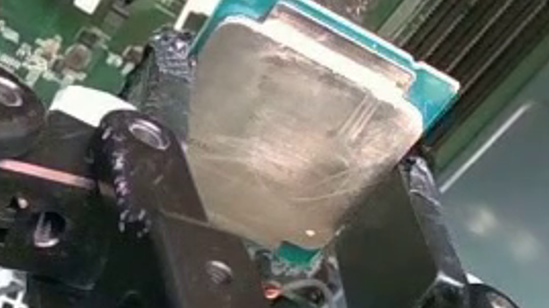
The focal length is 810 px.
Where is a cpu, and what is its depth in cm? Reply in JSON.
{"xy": [292, 125], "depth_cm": 14.4}
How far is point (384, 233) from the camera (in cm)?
14.3
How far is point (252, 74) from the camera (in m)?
0.138
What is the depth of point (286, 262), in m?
0.166
